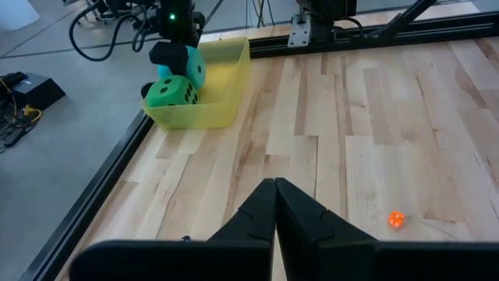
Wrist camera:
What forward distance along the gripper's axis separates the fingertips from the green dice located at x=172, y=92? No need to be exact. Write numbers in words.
thirty-nine centimetres

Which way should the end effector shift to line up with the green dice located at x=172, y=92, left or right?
left

